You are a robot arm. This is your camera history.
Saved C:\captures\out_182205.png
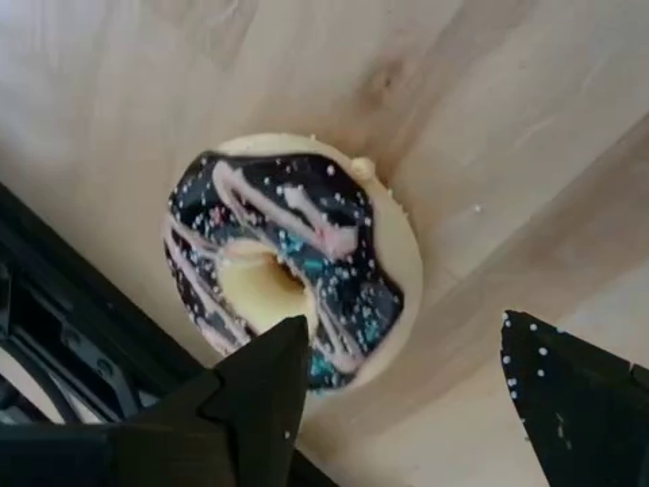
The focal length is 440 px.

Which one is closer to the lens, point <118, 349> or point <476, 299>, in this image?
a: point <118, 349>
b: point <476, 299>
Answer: b
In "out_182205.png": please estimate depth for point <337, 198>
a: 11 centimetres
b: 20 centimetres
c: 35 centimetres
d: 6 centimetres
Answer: a
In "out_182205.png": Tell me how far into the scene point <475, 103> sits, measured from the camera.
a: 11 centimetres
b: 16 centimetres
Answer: a
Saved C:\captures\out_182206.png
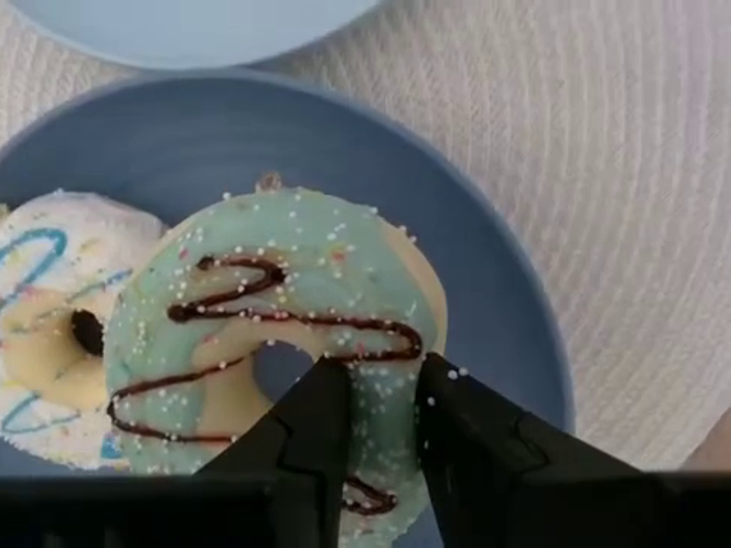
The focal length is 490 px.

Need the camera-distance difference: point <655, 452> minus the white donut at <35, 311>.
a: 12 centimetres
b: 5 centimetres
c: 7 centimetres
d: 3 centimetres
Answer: d
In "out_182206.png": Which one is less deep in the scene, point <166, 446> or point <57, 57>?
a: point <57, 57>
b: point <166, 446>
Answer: b
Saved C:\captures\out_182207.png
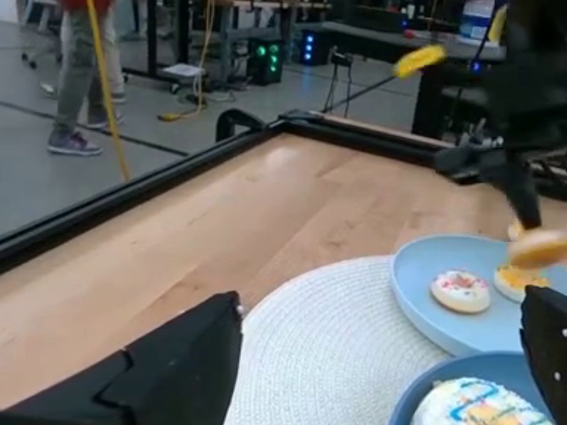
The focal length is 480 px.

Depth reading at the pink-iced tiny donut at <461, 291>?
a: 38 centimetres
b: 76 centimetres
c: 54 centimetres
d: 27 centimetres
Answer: a
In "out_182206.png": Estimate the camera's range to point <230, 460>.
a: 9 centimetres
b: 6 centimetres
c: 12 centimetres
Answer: b
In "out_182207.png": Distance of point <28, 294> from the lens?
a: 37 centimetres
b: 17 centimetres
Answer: a
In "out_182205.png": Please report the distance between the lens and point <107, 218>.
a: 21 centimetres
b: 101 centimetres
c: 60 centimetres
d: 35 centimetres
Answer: a
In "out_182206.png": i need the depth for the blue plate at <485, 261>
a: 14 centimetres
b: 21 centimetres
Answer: a
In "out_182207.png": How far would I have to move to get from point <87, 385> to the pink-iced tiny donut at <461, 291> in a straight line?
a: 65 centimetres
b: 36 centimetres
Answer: b
